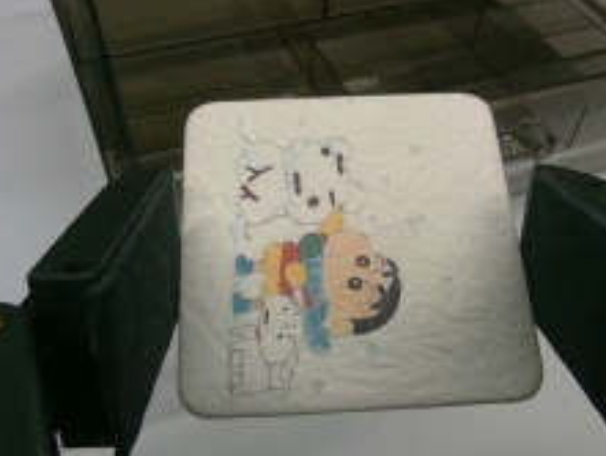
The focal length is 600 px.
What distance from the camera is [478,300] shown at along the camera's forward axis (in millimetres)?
95

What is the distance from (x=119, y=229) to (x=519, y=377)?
0.207ft

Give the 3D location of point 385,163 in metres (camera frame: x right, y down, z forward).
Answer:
(0.014, -0.011, 0.104)

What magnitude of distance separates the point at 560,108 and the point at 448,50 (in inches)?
2.17

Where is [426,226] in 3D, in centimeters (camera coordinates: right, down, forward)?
(2.1, 0.0, 10.0)

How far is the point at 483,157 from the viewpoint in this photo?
105mm

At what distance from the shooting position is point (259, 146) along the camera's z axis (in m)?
0.10

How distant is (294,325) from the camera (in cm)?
9.4

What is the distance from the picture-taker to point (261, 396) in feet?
0.30

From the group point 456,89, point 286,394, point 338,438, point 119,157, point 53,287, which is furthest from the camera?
point 456,89

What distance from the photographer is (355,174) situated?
103 mm

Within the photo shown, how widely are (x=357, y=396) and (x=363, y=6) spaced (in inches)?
5.79

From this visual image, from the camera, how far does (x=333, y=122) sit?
4.19 inches

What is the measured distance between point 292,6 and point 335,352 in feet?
0.44

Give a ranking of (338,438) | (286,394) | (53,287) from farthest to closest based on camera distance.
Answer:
(338,438) → (286,394) → (53,287)

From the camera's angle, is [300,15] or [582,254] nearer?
[582,254]

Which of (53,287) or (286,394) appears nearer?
(53,287)

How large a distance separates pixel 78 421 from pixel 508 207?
7.5 centimetres

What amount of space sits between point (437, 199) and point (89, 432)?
0.06 meters

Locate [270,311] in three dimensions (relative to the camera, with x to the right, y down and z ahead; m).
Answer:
(-0.005, 0.013, 0.095)

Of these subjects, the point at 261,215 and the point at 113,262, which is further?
the point at 261,215

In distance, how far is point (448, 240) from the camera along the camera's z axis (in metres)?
0.10

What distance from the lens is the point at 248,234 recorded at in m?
0.10
